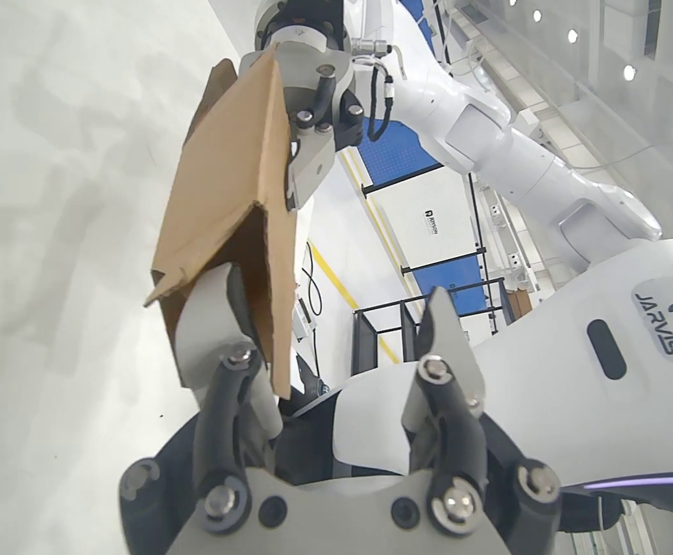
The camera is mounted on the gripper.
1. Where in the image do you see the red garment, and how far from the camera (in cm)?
Red garment not visible
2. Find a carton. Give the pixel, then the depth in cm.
<224, 193>, 11 cm
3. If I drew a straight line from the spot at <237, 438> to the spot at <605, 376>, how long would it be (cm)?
~39 cm
